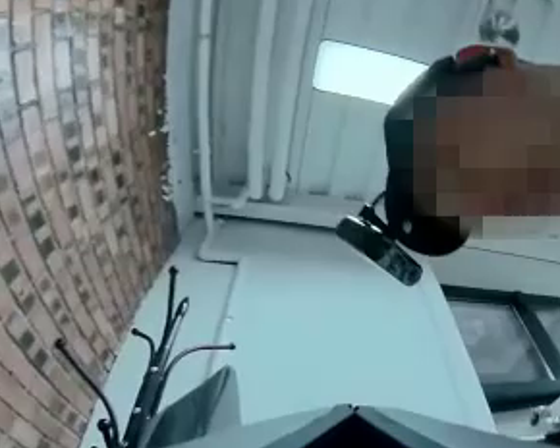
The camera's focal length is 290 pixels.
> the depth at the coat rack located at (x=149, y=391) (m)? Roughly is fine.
The coat rack located at (x=149, y=391) is at a depth of 0.50 m.
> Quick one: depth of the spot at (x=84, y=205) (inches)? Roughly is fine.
The z-distance from the camera to the spot at (x=84, y=205) is 32 in.
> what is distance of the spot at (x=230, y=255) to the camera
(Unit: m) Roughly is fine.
From the viewpoint of this photo, the spot at (x=230, y=255) is 1.48 m away.
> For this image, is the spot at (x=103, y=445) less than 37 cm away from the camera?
No
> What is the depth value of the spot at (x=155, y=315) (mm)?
The spot at (x=155, y=315) sits 1154 mm from the camera.
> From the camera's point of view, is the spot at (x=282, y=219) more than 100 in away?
No
